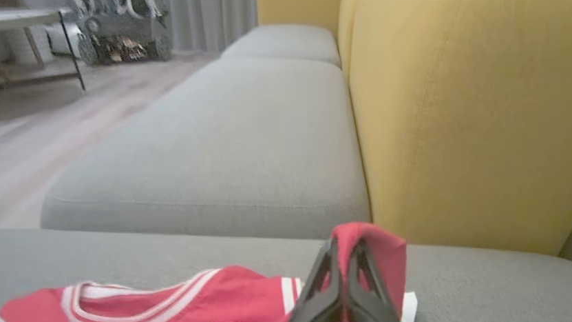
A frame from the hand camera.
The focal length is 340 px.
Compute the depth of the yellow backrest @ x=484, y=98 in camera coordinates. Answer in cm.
38.6
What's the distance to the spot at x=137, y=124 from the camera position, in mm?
808
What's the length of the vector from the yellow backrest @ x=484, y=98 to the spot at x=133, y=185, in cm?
53.6
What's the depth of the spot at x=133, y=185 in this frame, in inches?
23.5
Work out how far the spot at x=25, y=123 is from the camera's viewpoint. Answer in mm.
1923
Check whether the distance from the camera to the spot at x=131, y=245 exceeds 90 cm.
No.
